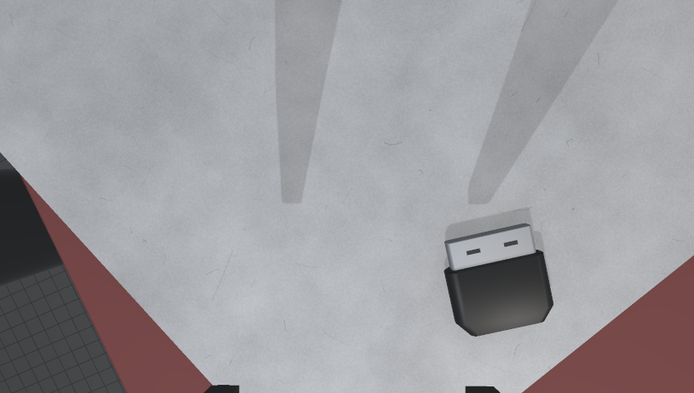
What's the distance from my viewpoint to the plug seen at (497,281)? [millimeters] Digits only.
=> 167
Need to know the nearer one: the surface at (2,355) or the surface at (561,92).
=> surface at (561,92)
Calculate the distance from the surface at (344,391) to the plug seen at (497,281). [millimeters] Digits only.
=> 82
I want to know how far the surface at (166,104) is from the camera. [millimeters] Digits only.
=> 175
What distance separates the surface at (186,255) from the camera? [millimeters] Digits only.
=> 179
Estimate depth: the surface at (332,53). [millimeters] Digits only.
=> 172
Tell me the distance from the viewpoint to the surface at (344,391). [millimeters] Digits only.
=> 183
